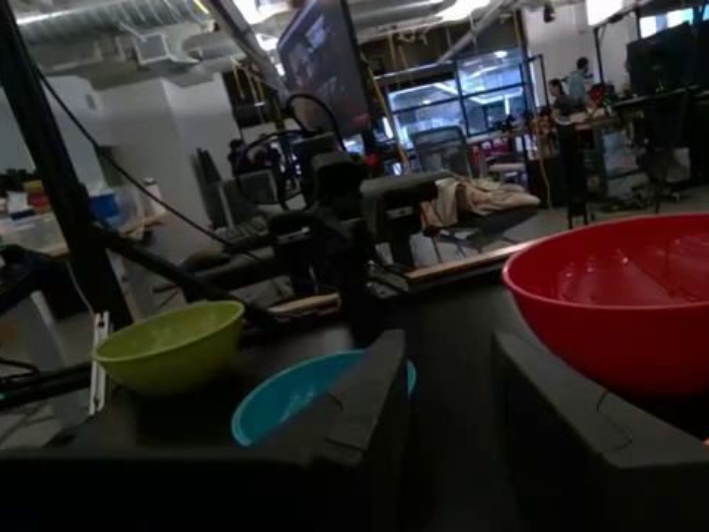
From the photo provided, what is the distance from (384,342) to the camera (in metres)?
0.10

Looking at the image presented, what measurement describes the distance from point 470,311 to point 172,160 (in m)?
4.78

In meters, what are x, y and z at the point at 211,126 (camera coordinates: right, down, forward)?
(-1.436, -1.420, 5.038)

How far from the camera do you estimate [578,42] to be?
4636mm

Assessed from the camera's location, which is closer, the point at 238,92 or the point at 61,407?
the point at 61,407

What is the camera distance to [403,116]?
499.9cm

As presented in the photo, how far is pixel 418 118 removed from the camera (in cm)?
500.6

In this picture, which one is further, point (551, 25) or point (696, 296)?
point (551, 25)

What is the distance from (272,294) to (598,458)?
3.313ft

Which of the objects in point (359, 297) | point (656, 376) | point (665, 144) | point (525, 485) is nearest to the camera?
point (525, 485)

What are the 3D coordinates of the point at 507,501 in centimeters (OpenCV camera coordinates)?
(9.9, 15.2, 30.0)

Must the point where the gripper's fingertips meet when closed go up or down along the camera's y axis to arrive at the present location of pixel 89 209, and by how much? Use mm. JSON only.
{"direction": "up", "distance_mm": 100}

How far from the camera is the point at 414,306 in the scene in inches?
28.31

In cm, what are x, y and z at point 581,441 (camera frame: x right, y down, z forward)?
(3.0, 2.3, 6.0)

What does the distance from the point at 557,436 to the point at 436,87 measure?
5.32 metres

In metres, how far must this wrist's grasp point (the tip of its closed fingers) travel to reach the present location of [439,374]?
0.40

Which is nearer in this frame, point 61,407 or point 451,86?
point 61,407

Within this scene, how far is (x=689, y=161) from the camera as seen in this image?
361.2cm

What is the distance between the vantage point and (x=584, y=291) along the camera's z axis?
18.77 inches

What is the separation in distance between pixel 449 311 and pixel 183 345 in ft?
1.11

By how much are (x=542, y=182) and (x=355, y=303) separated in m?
3.53

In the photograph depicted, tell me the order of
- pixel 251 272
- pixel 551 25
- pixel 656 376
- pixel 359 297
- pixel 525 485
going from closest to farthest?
pixel 525 485 → pixel 656 376 → pixel 359 297 → pixel 251 272 → pixel 551 25

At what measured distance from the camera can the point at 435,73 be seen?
4990mm

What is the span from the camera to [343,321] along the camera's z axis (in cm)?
73.2

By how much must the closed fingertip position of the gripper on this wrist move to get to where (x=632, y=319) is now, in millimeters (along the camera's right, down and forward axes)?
(164, 17, 194)

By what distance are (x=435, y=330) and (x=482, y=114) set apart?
4.83 metres

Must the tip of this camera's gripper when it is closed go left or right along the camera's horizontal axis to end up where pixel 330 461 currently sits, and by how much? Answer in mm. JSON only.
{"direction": "left", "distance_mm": 23}
